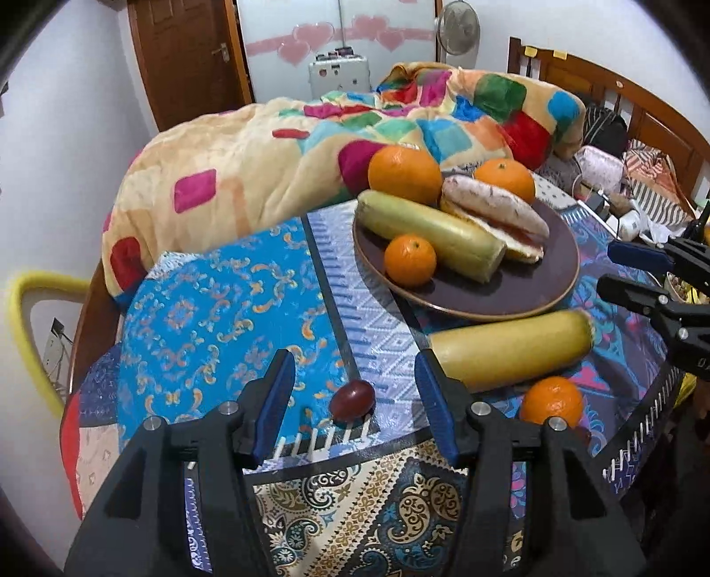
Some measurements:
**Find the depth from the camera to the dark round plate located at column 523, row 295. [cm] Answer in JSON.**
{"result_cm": 16.5}

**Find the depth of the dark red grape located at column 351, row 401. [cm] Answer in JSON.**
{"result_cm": 13.2}

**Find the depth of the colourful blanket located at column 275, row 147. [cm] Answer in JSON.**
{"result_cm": 45.1}

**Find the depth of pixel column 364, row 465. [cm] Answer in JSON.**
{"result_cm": 11.9}

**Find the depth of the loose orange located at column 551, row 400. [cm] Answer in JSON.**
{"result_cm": 10.1}

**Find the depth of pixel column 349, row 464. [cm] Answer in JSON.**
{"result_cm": 12.0}

